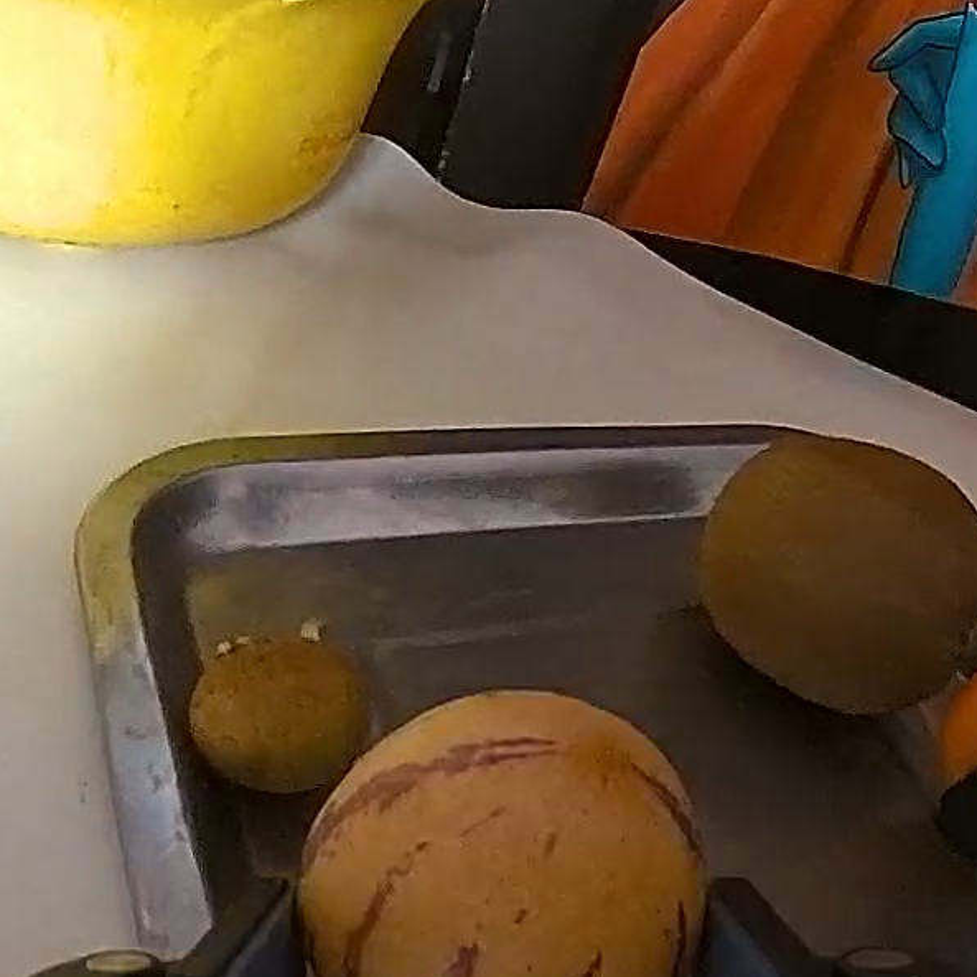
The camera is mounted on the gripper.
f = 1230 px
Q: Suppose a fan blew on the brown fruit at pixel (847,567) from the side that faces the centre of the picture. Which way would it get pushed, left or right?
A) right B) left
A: A
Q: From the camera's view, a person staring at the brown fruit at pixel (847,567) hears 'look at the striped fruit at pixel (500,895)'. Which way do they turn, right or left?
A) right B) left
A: B
